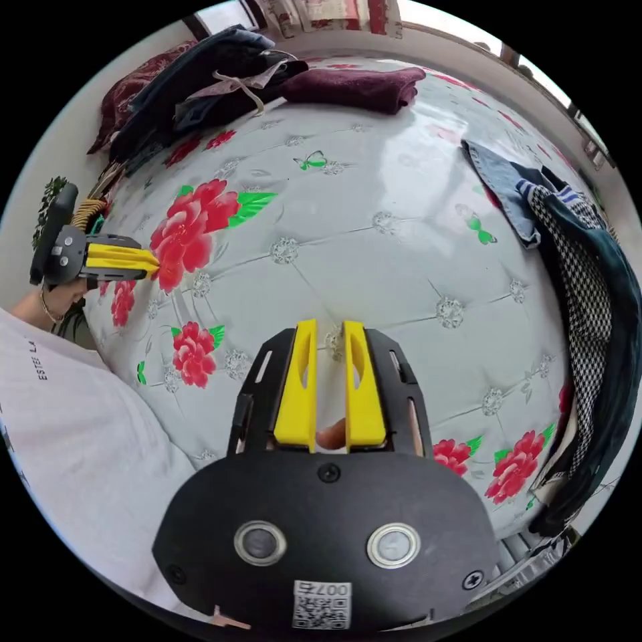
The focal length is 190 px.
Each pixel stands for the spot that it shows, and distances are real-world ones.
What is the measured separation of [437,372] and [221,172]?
0.448m

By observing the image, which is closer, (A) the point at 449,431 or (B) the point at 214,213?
(A) the point at 449,431

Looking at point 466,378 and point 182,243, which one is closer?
point 466,378

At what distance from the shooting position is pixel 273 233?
0.206 m

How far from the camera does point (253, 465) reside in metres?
0.046

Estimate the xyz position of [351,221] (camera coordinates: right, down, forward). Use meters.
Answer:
(0.033, -0.124, 0.196)

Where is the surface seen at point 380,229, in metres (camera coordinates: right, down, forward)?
(0.066, -0.112, 0.191)

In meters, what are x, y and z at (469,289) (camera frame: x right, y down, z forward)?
(0.167, -0.043, 0.174)

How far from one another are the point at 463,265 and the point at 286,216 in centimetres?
22.1

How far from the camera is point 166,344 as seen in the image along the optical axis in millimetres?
214

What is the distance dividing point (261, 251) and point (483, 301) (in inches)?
10.62

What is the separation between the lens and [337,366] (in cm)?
18.5

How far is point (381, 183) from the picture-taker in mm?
197

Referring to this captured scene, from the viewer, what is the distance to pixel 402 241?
0.187 m

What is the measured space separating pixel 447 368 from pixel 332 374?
122mm

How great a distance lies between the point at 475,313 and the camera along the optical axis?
0.561 feet

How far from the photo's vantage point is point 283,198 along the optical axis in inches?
8.25

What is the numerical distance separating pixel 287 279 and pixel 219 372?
133 millimetres

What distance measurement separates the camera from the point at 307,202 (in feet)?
0.672

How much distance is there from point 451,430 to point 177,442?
371 mm
